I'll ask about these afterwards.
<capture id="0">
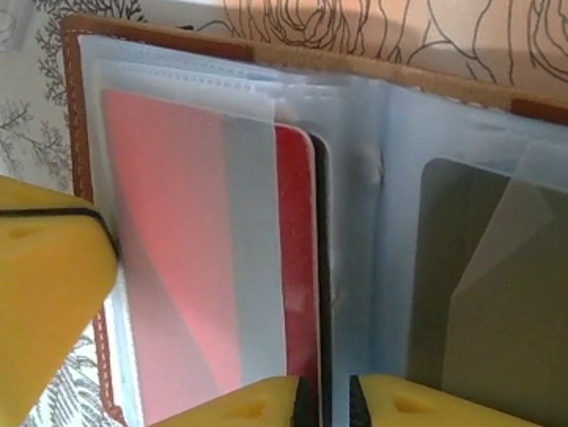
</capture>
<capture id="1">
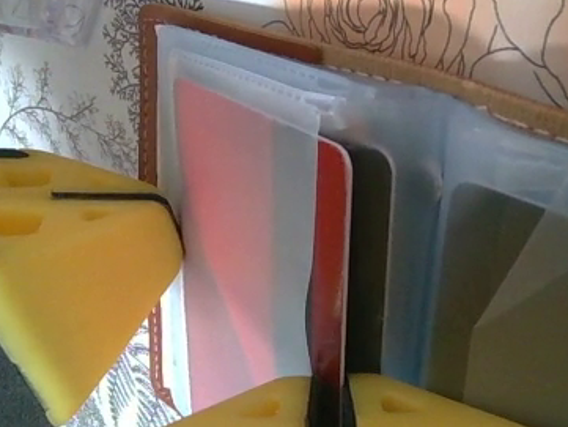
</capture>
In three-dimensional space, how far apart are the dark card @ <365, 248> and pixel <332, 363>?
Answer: approx. 0.7 inches
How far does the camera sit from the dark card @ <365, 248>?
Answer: approx. 3.2 inches
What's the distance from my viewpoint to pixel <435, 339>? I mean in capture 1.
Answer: approx. 3.2 inches
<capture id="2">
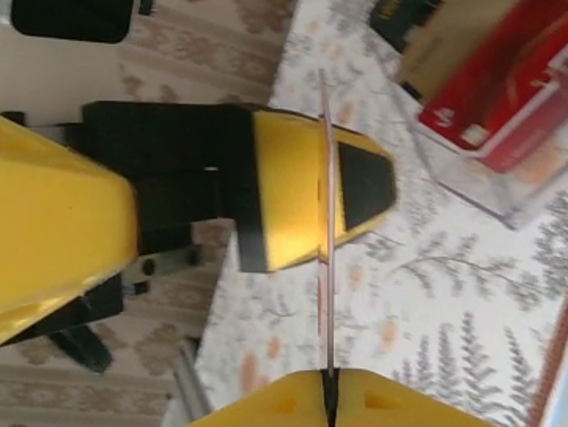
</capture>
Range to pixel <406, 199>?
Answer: approx. 15.2 inches
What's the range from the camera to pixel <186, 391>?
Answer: approx. 27.5 inches
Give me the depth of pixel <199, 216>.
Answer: approx. 9.0 inches
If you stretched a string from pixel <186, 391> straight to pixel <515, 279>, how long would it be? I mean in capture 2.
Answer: approx. 19.3 inches
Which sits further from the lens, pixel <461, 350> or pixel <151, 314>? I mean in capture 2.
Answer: pixel <151, 314>
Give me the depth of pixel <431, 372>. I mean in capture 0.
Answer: approx. 3.4 inches
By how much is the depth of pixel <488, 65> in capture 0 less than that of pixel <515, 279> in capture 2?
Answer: 8.6 inches
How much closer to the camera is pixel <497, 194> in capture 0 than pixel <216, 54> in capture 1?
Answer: 1.5 inches
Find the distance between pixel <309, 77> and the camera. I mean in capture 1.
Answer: approx. 3.5 inches
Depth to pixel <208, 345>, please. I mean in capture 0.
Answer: approx. 4.6 inches
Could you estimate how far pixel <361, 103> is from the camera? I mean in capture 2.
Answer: approx. 18.4 inches
